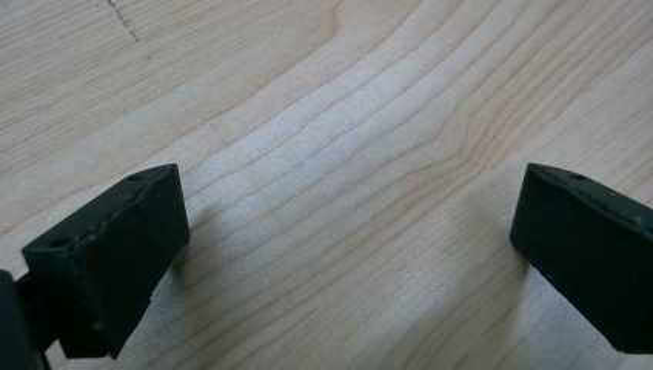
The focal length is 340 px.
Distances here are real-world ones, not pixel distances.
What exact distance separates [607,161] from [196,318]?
0.137 meters

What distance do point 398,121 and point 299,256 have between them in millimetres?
57

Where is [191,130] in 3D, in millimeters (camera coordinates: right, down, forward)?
(-45, -18, 112)

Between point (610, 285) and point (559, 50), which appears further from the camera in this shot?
point (559, 50)

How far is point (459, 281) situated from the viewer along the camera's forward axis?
95mm

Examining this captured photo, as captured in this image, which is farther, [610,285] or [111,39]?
[111,39]

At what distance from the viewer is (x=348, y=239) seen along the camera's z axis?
9.9cm

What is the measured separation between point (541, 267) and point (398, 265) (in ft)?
0.116

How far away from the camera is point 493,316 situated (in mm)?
91

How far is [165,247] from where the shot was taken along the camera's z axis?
0.248ft

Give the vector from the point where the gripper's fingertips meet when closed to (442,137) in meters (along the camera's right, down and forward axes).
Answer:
(0.034, -0.011, 0.005)

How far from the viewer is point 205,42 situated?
12.7 centimetres

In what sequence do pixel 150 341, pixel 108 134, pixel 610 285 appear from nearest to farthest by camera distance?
pixel 610 285, pixel 150 341, pixel 108 134

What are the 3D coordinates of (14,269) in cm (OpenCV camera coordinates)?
(-8.8, 2.4, 9.4)

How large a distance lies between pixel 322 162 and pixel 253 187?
0.023m

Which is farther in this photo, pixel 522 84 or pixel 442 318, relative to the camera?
pixel 522 84

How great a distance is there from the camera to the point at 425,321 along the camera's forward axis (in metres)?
0.090

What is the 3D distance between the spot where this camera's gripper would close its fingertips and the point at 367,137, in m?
0.015

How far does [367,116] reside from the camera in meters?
0.115

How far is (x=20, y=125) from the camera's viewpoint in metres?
0.111

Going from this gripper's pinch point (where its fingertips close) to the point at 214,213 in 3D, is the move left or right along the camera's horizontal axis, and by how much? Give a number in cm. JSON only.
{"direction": "left", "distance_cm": 3.8}

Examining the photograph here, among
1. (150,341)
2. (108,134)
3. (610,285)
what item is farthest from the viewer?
(108,134)

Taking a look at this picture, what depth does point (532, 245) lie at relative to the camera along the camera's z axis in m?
0.081

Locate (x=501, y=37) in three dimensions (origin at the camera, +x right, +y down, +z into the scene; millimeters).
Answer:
(69, -58, 131)

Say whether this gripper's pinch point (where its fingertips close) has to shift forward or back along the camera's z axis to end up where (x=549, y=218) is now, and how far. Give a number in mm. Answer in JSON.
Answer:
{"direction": "back", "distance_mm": 32}

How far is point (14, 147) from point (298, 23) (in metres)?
0.106

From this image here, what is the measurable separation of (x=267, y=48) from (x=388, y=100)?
1.98 inches
